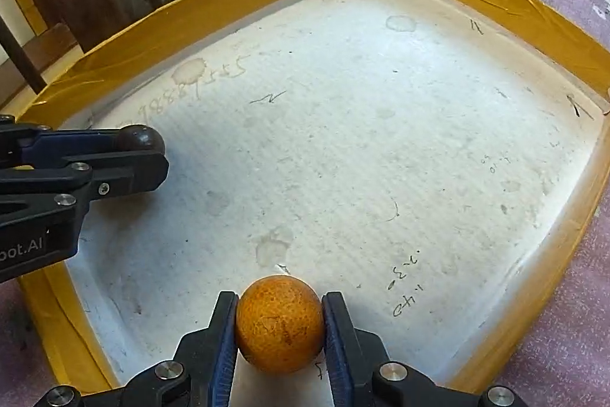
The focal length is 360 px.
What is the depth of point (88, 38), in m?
0.682
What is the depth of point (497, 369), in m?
0.081
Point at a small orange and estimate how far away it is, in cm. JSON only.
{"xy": [280, 324], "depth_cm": 9.9}
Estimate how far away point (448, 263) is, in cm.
13.4
